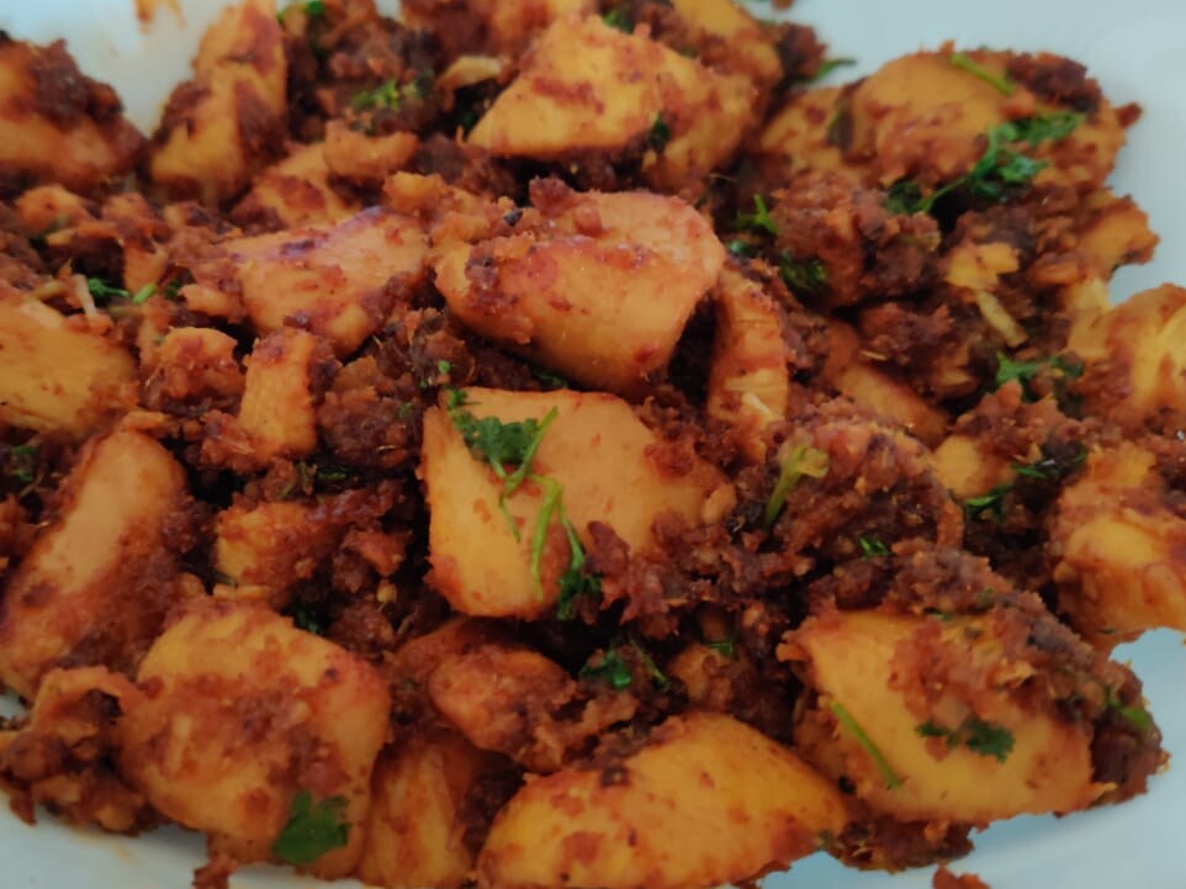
Q1. Along whichever side is longest, how long is the green herb garnish located at (973,736)? Roughly is fine.
A1. about 1 cm

